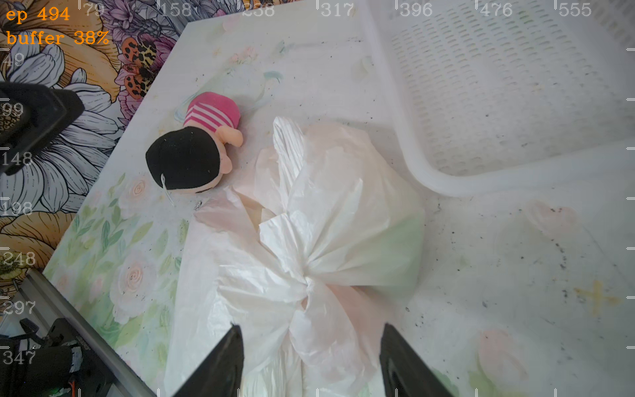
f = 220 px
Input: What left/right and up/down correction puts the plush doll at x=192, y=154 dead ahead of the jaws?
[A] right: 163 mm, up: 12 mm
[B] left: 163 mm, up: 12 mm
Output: [B]
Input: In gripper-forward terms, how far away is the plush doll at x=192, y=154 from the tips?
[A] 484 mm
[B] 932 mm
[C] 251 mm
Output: [C]
